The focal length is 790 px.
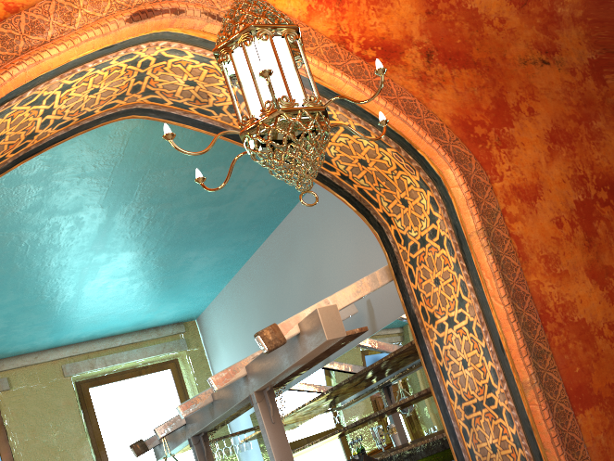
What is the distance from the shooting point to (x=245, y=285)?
10999 millimetres

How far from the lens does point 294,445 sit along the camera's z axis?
10.2 m

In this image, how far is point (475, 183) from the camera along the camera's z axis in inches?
231

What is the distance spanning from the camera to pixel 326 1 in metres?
5.88

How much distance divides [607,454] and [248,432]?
23.6ft

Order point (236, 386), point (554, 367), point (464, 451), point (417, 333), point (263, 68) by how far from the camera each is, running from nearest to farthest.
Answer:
point (263, 68)
point (554, 367)
point (464, 451)
point (417, 333)
point (236, 386)

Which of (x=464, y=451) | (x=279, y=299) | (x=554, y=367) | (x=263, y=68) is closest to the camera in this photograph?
(x=263, y=68)

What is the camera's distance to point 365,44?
599 cm

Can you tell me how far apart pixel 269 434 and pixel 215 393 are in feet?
3.91

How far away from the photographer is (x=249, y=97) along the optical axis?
13.7 ft

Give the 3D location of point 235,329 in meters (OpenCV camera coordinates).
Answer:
(-1.01, 1.43, 11.57)

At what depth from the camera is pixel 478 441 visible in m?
5.87

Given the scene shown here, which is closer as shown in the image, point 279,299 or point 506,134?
point 506,134

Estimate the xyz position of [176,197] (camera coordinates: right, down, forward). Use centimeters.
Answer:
(-126, -30, 814)

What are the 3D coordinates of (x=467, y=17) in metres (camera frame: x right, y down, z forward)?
(1.25, -1.70, 6.47)

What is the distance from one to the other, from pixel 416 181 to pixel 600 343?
1909mm

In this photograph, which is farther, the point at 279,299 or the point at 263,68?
the point at 279,299

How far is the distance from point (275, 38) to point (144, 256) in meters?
5.64

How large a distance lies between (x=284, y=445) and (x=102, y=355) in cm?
579

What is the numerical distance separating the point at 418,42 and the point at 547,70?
1291 mm

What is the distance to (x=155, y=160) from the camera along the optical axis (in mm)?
7250

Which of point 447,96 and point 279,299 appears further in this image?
point 279,299

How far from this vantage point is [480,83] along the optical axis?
631 cm
